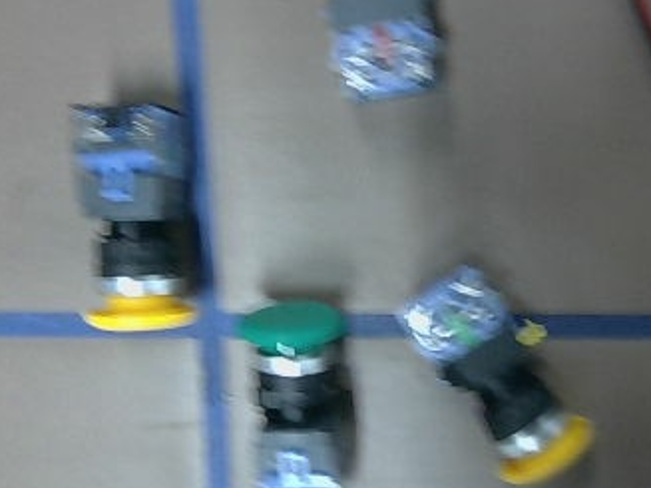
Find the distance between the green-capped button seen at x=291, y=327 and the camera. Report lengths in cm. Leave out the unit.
32.8

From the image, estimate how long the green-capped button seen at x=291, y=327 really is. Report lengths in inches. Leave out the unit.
1.5

